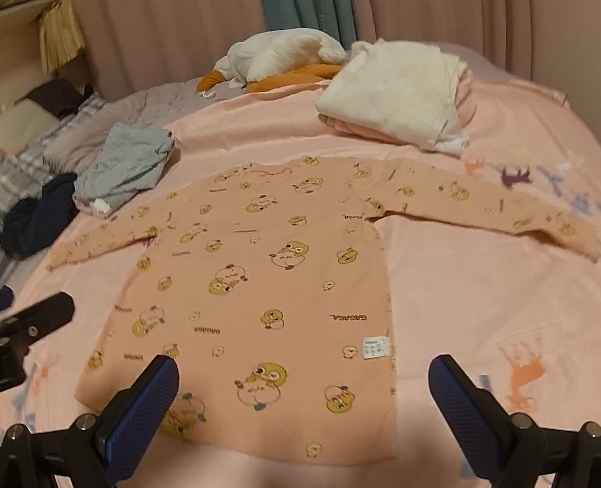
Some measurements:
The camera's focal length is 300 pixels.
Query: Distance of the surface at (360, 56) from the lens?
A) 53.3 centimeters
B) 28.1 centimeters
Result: A
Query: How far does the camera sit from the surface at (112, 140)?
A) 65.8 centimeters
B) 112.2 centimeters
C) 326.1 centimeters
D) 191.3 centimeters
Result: A
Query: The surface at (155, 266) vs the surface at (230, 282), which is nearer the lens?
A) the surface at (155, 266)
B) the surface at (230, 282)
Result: B
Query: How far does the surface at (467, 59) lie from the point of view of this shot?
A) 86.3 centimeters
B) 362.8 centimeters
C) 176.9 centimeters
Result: A
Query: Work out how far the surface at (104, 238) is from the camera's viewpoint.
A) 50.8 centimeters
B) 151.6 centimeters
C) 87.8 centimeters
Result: A
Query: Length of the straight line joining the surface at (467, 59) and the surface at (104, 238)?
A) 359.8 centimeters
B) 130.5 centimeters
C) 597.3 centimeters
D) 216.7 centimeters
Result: B
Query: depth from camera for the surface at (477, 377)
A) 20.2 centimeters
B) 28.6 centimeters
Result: A
